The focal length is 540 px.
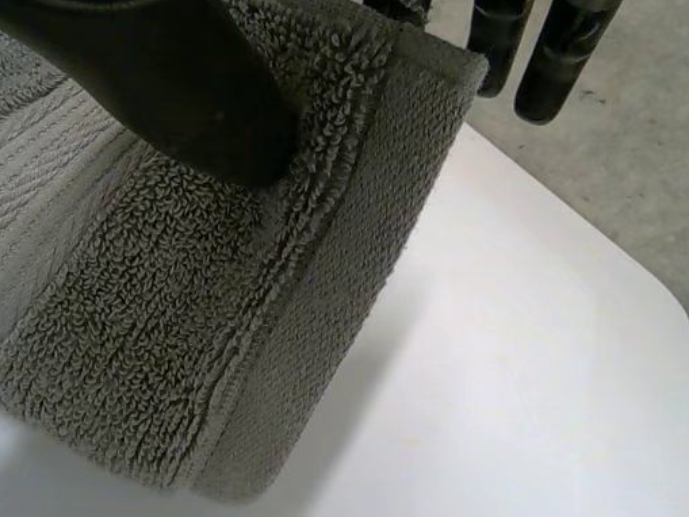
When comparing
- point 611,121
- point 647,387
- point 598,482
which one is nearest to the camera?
point 598,482

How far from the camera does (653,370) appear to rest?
44.5cm

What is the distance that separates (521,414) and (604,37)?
0.438 meters

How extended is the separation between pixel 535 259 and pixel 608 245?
0.592 ft

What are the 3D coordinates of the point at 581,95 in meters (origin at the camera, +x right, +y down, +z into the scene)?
(0.260, -0.180, 0.584)

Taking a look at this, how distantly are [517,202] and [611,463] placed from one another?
298 millimetres

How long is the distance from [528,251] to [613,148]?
206 millimetres

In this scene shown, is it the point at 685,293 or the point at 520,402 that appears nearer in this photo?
the point at 520,402

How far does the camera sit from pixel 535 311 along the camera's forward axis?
41.1cm

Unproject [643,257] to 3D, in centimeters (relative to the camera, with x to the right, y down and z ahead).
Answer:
(34.7, -0.1, 62.7)

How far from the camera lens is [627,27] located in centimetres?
54.3

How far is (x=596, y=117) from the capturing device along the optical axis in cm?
58.8

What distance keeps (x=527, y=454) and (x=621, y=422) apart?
112 mm

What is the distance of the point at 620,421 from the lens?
362 mm

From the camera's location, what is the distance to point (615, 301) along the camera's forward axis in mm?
507

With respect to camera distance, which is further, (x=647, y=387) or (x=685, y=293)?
(x=685, y=293)

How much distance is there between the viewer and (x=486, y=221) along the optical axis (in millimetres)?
483

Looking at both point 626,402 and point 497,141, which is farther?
point 497,141

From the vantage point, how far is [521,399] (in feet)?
1.059

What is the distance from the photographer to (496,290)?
40.3 centimetres

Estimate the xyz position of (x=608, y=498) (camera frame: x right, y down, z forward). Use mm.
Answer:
(144, 131, 300)

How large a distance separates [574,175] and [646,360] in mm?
248

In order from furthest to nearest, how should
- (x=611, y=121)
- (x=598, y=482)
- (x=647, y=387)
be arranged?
(x=611, y=121) > (x=647, y=387) > (x=598, y=482)
